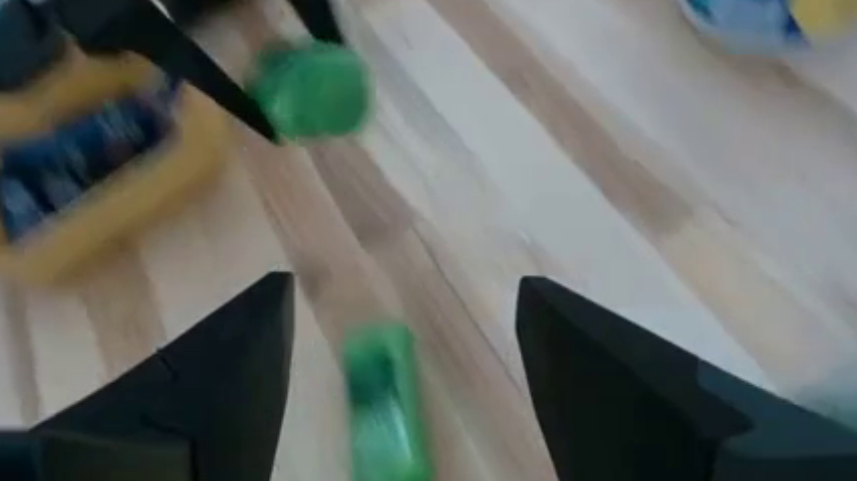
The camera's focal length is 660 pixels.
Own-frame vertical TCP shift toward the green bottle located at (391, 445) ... down
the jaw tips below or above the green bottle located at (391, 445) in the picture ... above
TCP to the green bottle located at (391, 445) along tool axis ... 6 inches
